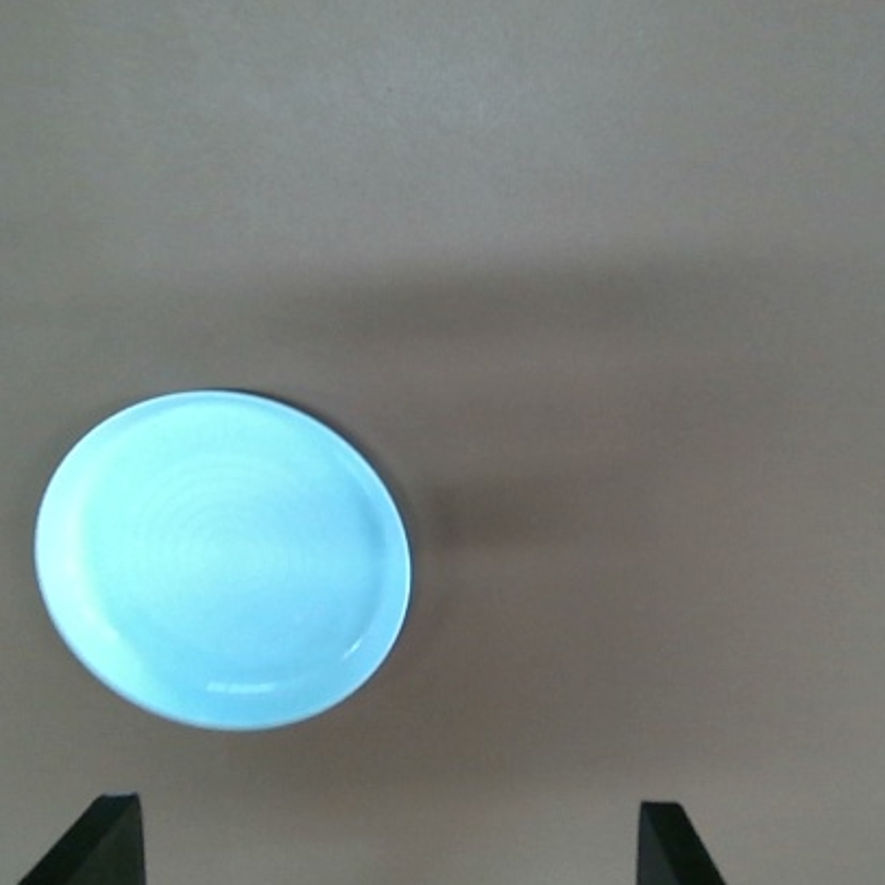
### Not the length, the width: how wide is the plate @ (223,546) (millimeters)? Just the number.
191

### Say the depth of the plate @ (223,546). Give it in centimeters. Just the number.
43.9

